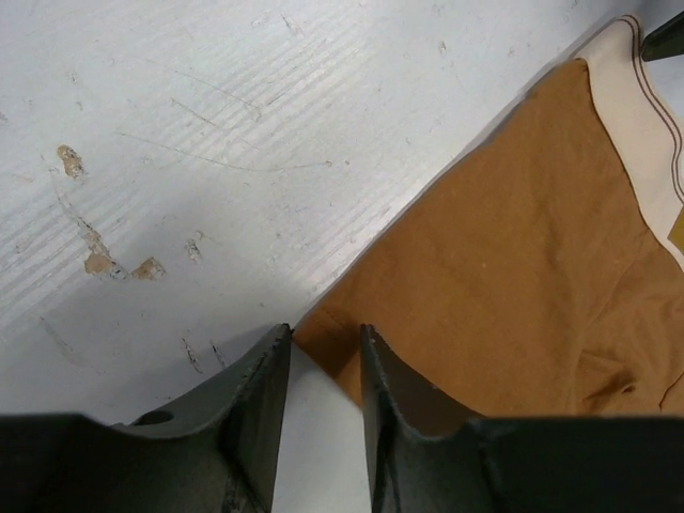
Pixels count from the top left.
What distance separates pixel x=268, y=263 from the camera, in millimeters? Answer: Roughly 145 millimeters from the viewpoint.
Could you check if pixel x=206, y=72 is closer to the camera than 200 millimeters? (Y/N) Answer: Y
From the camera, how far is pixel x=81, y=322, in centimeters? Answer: The camera is 12.5 centimeters from pixel x=81, y=322.
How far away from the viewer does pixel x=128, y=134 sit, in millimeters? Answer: That's 123 millimeters.
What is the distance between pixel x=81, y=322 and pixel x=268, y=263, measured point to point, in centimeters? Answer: Looks like 6.0 centimeters.
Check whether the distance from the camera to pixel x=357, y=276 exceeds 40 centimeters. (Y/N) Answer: N
